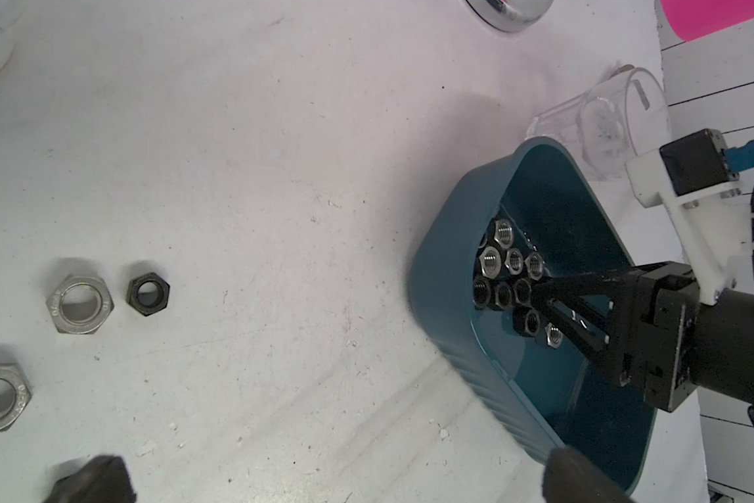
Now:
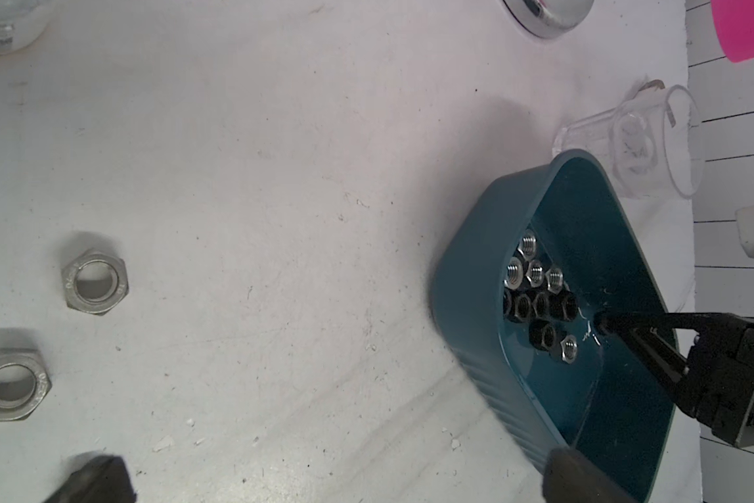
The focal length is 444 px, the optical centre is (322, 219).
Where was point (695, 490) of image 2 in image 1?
[699, 469]
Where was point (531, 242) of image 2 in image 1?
[507, 231]
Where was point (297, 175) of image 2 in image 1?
[266, 180]
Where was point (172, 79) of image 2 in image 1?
[137, 97]
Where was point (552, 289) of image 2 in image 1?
[533, 276]
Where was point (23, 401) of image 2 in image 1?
[4, 413]
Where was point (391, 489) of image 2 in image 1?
[380, 482]
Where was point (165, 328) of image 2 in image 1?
[143, 336]
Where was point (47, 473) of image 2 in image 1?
[32, 482]
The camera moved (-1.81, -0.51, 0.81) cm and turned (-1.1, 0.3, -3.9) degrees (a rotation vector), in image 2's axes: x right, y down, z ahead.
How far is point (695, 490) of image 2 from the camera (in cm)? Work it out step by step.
Match in image 1: (699, 469)
Lens distortion: small, but non-square pixels can throw off triangulation
Estimated depth ≈ 55.6 cm
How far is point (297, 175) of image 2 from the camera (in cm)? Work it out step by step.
Match in image 1: (266, 180)
Lens distortion: small
Corrected for the turn = (266, 180) rotated by (1.1, -0.3, 3.9) degrees = (267, 168)
Parallax in x = 267 - 297 = -30 px
Pixels from centre = 267 - 322 = -55 px
Depth = (focal length × move right - pixels from centre × move ahead) / parallax = (444 × (-1.81) - (-55) × 0.81) / (-30) = (-803.64 - (-44.55)) / (-30) = -759.09 / (-30) = 25.3 cm
